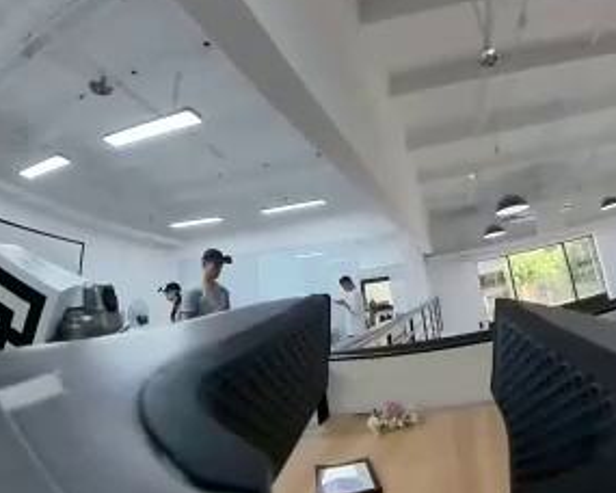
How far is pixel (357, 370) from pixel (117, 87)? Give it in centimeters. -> Somewhere around 422.8 centimeters.
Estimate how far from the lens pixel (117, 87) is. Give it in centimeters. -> About 373.4 centimeters.
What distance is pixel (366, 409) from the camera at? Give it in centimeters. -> 142.0 centimeters or so.
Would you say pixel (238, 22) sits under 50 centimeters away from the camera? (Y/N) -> N
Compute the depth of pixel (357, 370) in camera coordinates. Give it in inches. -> That's 57.4 inches.
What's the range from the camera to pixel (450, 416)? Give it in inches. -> Pixel (450, 416) sits about 46.1 inches away.
